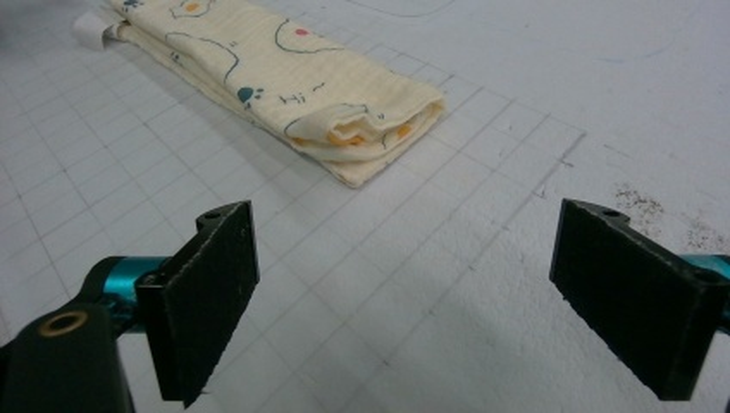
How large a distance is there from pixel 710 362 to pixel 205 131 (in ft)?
0.78

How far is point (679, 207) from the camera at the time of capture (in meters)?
0.15

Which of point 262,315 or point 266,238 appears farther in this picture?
point 266,238

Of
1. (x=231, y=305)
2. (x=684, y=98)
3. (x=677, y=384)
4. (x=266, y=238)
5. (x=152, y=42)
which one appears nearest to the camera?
(x=677, y=384)

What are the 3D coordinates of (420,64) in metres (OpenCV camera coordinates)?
(0.035, -0.087, 0.227)

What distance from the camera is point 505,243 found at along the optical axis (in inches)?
5.87

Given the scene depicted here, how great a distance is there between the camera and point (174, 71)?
24.7cm

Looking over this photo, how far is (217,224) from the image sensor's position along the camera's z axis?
3.30 inches

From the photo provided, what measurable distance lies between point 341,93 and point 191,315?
5.88 inches

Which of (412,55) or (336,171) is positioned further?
(412,55)

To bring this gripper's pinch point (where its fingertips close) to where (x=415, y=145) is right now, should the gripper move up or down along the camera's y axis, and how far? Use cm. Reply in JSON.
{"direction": "up", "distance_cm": 3.9}

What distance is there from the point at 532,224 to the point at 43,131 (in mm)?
280

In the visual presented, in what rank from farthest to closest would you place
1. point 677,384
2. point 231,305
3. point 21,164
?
1. point 21,164
2. point 231,305
3. point 677,384

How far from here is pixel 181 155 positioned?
0.655 ft

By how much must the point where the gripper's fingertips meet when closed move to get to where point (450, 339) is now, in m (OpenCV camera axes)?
(0.021, 0.038, 0.017)

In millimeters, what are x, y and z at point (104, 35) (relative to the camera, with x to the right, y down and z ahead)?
(-200, -133, 286)

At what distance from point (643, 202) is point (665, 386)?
0.11 m

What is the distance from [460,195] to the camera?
16.6 centimetres

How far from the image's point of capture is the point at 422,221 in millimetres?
160

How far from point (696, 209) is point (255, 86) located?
20.6 cm

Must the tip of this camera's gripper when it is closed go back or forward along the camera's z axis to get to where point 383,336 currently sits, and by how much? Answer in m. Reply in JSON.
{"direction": "forward", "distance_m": 0.020}

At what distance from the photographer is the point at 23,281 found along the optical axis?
162 mm

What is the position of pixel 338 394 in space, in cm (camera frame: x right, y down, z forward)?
(-0.8, 6.2, 12.2)

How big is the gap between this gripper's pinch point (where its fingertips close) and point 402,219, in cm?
4.9

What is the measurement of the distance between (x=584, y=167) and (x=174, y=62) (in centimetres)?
25.0

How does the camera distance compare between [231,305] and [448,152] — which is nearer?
[231,305]

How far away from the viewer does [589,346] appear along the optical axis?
4.84 inches
